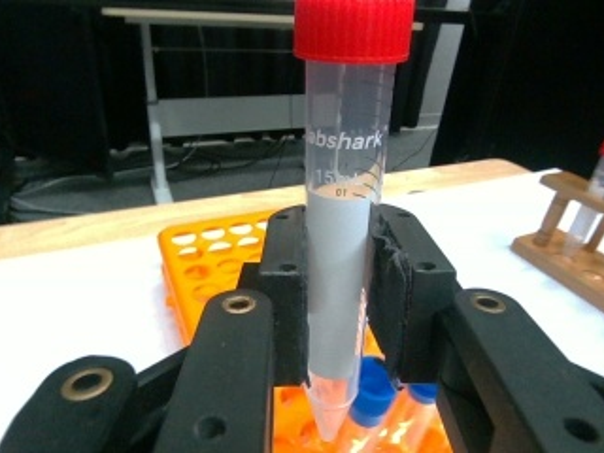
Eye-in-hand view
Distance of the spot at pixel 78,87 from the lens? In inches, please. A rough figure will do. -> 56 inches.
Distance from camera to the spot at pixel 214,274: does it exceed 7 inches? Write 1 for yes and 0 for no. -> 1
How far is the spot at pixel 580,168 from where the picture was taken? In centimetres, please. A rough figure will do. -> Approximately 108 centimetres.
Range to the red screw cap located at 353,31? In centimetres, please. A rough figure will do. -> Its depth is about 6 centimetres.
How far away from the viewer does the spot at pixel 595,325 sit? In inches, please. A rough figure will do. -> 13 inches.
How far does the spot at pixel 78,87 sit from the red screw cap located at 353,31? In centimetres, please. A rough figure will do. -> That's roughly 163 centimetres.
